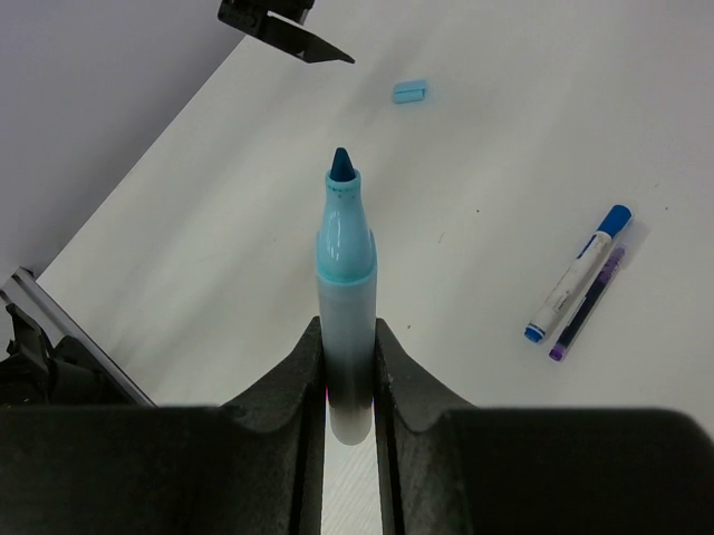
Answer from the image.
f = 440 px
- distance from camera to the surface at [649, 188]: 38.5 centimetres
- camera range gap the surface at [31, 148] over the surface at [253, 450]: 58.2 centimetres
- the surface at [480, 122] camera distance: 48.5 centimetres
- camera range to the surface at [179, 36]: 72.2 centimetres
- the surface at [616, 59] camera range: 46.0 centimetres
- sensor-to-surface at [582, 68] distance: 47.0 centimetres
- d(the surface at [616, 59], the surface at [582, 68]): 3.3 centimetres
